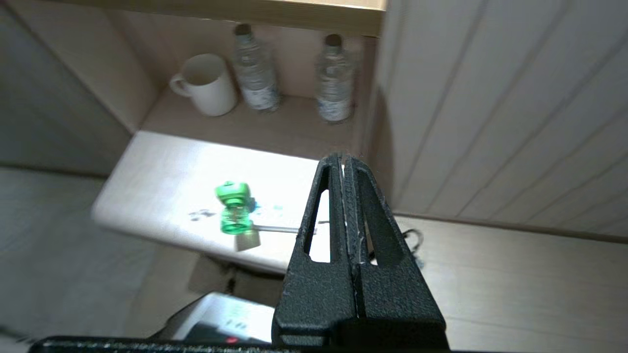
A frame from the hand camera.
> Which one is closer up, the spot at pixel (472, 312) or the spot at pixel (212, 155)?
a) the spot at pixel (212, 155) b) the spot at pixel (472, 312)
a
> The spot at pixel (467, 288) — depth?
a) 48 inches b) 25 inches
a
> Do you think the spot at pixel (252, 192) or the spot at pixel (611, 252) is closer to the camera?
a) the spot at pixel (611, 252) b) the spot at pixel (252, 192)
b
